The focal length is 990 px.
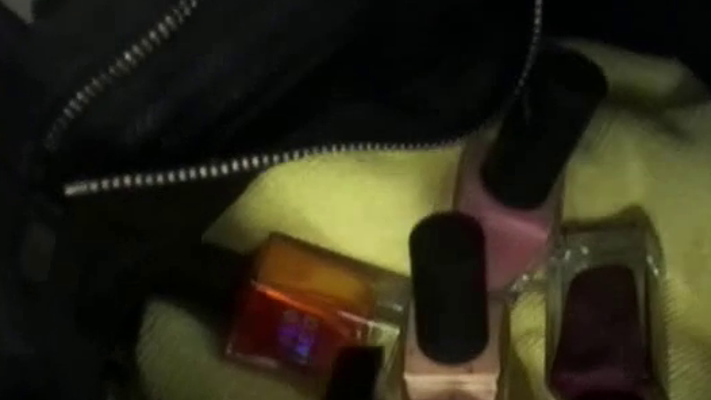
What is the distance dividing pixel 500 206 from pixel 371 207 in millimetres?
46

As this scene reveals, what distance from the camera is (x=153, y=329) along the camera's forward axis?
277 millimetres

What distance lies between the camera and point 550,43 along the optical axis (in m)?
0.247

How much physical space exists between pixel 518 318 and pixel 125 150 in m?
0.108

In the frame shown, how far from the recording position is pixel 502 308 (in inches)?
9.45

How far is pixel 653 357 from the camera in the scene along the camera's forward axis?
231mm

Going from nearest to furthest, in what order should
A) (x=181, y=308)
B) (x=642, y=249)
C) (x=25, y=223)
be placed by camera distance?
1. (x=25, y=223)
2. (x=642, y=249)
3. (x=181, y=308)

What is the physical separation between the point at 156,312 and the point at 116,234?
0.055 metres

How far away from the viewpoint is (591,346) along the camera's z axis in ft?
0.759

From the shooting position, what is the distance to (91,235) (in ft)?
0.716

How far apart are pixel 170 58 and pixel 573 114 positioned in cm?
8.5

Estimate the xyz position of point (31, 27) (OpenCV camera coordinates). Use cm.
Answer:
(-5.8, -3.1, 18.9)

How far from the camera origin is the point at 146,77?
20.8cm

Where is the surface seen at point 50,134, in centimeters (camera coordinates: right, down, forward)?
(-5.9, -1.3, 20.3)

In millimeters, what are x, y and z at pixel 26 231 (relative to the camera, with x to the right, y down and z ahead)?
(-63, 6, 201)

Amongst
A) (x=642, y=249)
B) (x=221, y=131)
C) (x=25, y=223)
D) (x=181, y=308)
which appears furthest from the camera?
(x=181, y=308)

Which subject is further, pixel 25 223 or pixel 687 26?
pixel 687 26

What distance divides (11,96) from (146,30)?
2.8 cm

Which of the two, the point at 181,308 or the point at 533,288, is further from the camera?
the point at 181,308

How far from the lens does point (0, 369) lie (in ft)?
0.619

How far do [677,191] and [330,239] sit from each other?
0.093m

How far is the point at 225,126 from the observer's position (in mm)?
222

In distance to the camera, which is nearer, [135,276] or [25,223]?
[25,223]
